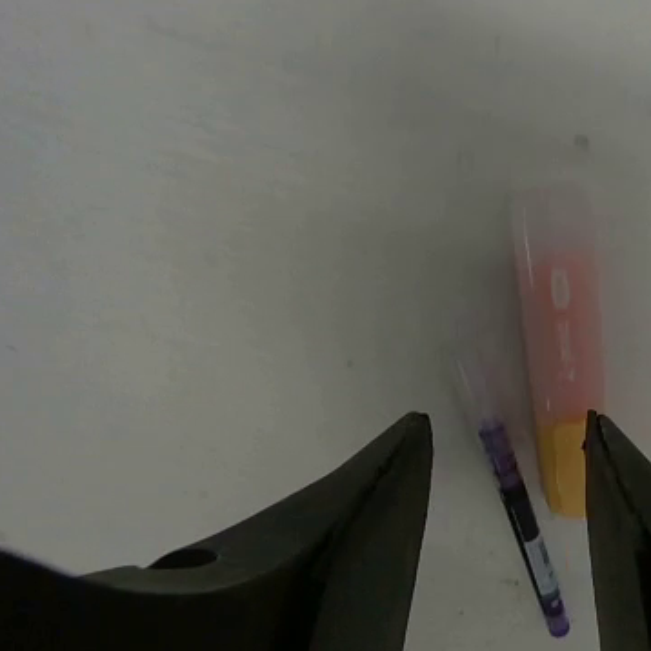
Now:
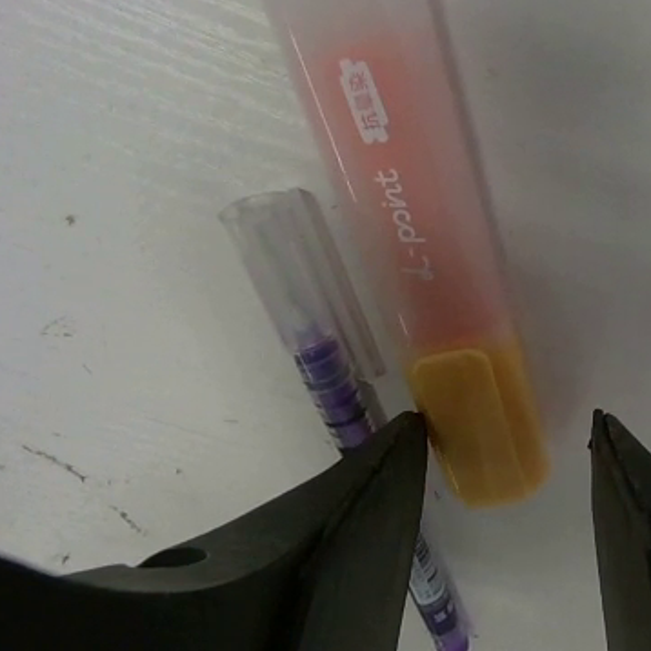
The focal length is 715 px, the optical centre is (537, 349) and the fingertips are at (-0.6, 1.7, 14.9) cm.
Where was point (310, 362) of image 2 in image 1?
[488, 436]
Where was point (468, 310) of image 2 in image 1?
[586, 396]
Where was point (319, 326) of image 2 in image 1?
[496, 415]
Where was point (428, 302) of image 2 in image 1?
[568, 394]
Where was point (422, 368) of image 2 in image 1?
[558, 433]
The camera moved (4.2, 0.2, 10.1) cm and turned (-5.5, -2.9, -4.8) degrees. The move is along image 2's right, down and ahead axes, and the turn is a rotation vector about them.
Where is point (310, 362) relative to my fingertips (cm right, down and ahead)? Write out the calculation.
Match in image 1: (488, 436)
Lens distortion: small
Corrected for the turn = (488, 436) rotated by (5.5, 2.9, 4.8) degrees = (520, 364)
Parallax in x = 520 - 310 = 210 px
Pixels from centre = 520 - 537 = -17 px
Depth = (focal length * move right - pixels from centre * move ahead) / parallax = (715 * 4.2 - (-17) * 10.1) / 210 = (3003 - (-171.7)) / 210 = 3174.7 / 210 = 15.1 cm
Right of the camera = (x - centre x) * depth / focal length = (310 - 537) * 15.1 / 715 = -4.8 cm
Down from the camera = (y - centre y) * depth / focal length = (362 - 349) * 15.1 / 715 = 0.3 cm
From the fingertips = (right, down, depth) - fingertips = (-4.8, 0.3, 15.1) - (-0.6, 1.7, 14.9) = (-4.2, -1.4, 0.2) cm
Would closing now pinch that exact spot? maybe
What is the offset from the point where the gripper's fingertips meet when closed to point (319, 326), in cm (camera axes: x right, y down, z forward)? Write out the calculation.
Match in image 1: (496, 415)
Lens distortion: small
Corrected for the turn = (496, 415) rotated by (5.5, 2.9, 4.8) degrees = (530, 344)
Parallax in x = 530 - 319 = 211 px
Pixels from centre = 530 - 537 = -7 px
Depth = (focal length * move right - pixels from centre * move ahead) / parallax = (715 * 4.2 - (-7) * 10.1) / 211 = (3003 - (-70.7)) / 211 = 3073.7 / 211 = 14.6 cm
Right of the camera = (x - centre x) * depth / focal length = (319 - 537) * 14.6 / 715 = -4.5 cm
Down from the camera = (y - centre y) * depth / focal length = (326 - 349) * 14.6 / 715 = -0.5 cm
From the fingertips = (right, down, depth) - fingertips = (-4.5, -0.5, 14.6) - (-0.6, 1.7, 14.9) = (-3.9, -2.2, -0.3) cm
Would closing now pinch that exact spot? maybe
